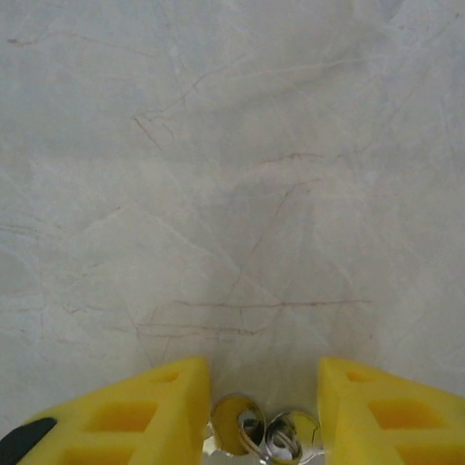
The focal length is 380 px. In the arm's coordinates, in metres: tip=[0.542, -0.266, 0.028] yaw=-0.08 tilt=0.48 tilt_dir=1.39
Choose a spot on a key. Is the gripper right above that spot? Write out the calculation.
Key: at (244, 431)
Spot straight below the gripper: (262, 376)
Error right in the picture ≈ -0.005 m
Error up in the picture ≈ -0.013 m
Picture right, in the arm's axes = (cos(yaw), sin(yaw)) = (cos(-0.08), sin(-0.08)) = (0.997, -0.080)
Picture up, in the arm's axes = (-sin(yaw), cos(yaw)) = (0.080, 0.997)
Move = error right × picture right + error up × picture up = -0.005 × (0.997, -0.080) + (-0.013) × (0.080, 0.997) = (-0.006, -0.013) m
Target = tip + move = (0.542, -0.266) + (-0.006, -0.013) = (0.536, -0.279) m
Length of the move = √((-0.006)² + (-0.013)²) = 0.014 m
Lined up (within 0.02 m)? 0.014 < 0.02, so yes
